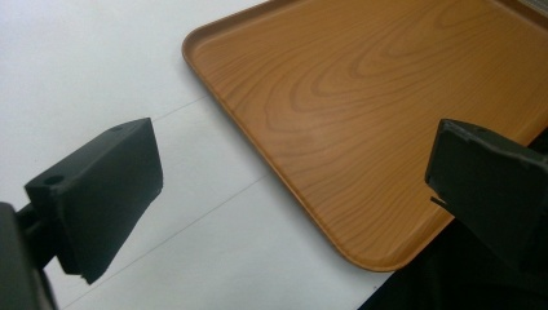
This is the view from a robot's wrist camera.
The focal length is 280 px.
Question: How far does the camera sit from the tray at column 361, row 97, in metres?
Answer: Seen from the camera, the tray at column 361, row 97 lies at a depth of 0.255 m.

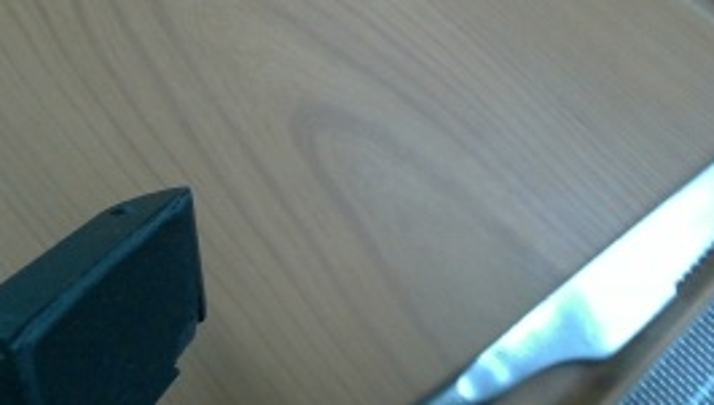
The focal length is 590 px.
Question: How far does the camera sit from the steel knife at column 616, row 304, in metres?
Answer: Seen from the camera, the steel knife at column 616, row 304 lies at a depth of 0.146 m.

